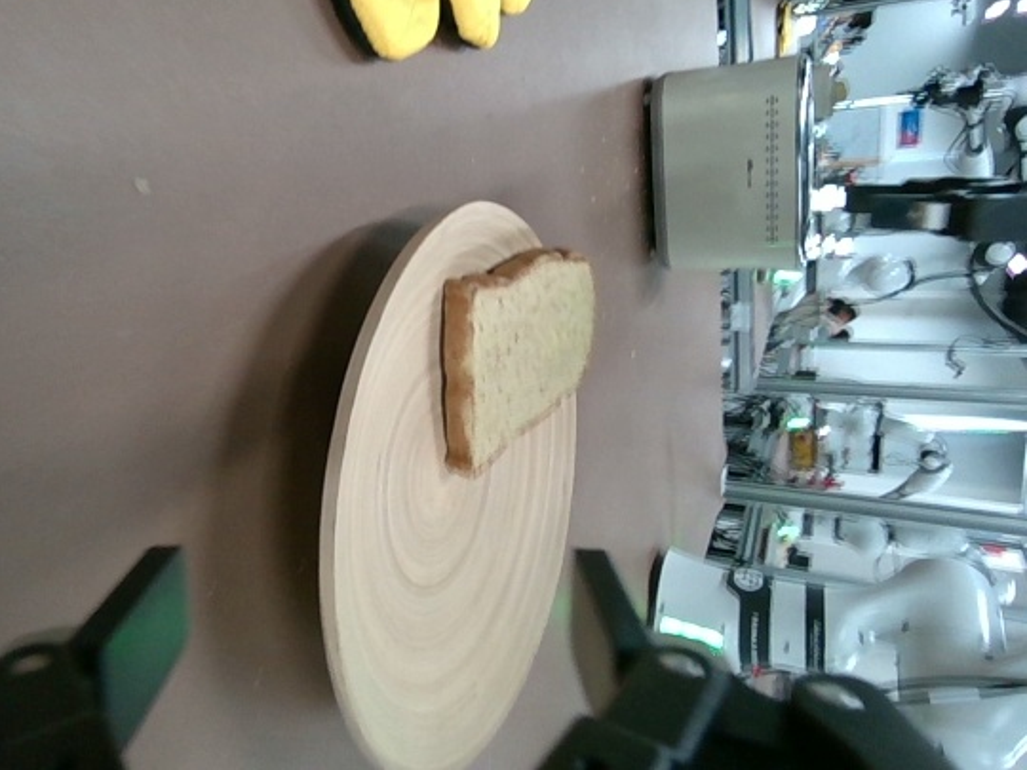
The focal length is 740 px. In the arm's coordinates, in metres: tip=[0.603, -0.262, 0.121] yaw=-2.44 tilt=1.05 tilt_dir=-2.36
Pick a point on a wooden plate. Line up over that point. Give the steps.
Wooden plate: pixel (442, 561)
Spot straight below the gripper: (49, 528)
Gap right in the image: about 0.227 m
Gap up in the image: about -0.078 m
Image right, in the arm's axes = (cos(yaw), sin(yaw)) = (cos(-2.44), sin(-2.44)) = (-0.764, -0.645)
Image up, in the arm's axes = (-sin(yaw), cos(yaw)) = (0.645, -0.764)
Move = gap right * image right + gap up * image up = 0.227 * (-0.764, -0.645) + (-0.078) * (0.645, -0.764) = (-0.224, -0.087) m
Target = tip + move = (0.603, -0.262) + (-0.224, -0.087) = (0.379, -0.349) m
Distance to move = sqrt((-0.224)^2 + (-0.087)^2) = 0.240 m
Lined up to begin with (within 0.02 m)? 0.240 >= 0.02, so no
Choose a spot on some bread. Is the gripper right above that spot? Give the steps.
Bread: pixel (518, 318)
Spot straight below the gripper: (49, 528)
Gap right in the image: about 0.263 m
Gap up in the image: about 0.059 m
Image right, in the arm's axes = (cos(yaw), sin(yaw)) = (cos(-2.44), sin(-2.44)) = (-0.764, -0.645)
Image up, in the arm's axes = (-sin(yaw), cos(yaw)) = (0.645, -0.764)
Move = gap right * image right + gap up * image up = 0.263 * (-0.764, -0.645) + 0.059 * (0.645, -0.764) = (-0.163, -0.215) m
Target = tip + move = (0.603, -0.262) + (-0.163, -0.215) = (0.440, -0.477) m
Distance to move = sqrt((-0.163)^2 + (-0.215)^2) = 0.270 m
Lined up (within 0.02 m)? 0.270 >= 0.02, so no
